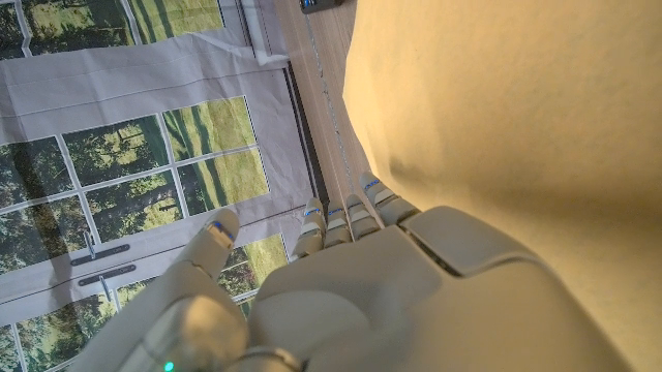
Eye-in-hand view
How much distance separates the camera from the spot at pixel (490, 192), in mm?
117 millimeters

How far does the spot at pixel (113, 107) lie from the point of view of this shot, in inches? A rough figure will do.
20 inches

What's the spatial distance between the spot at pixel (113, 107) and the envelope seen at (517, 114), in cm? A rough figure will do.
70 centimeters

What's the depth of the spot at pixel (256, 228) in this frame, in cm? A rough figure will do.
58 centimeters

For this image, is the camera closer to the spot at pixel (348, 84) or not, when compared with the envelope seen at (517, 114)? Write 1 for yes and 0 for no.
0

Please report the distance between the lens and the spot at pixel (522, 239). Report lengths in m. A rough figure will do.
0.11 meters

